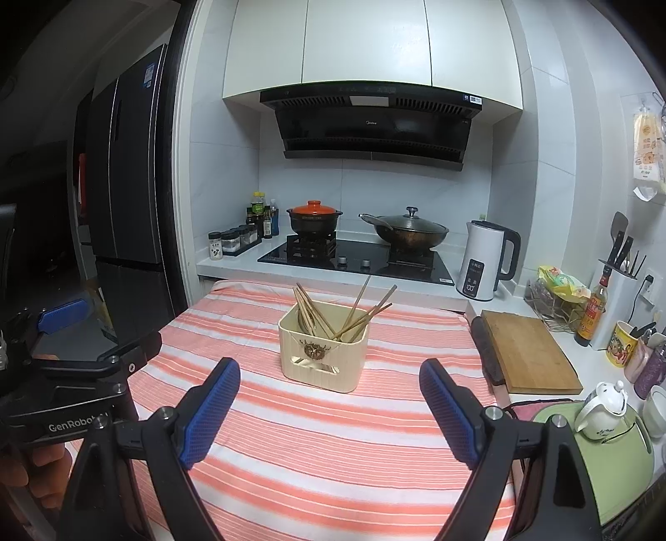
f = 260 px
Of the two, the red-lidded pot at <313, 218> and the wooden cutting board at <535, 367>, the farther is the red-lidded pot.
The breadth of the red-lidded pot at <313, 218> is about 8 in.
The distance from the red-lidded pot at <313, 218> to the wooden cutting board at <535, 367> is 36 in.
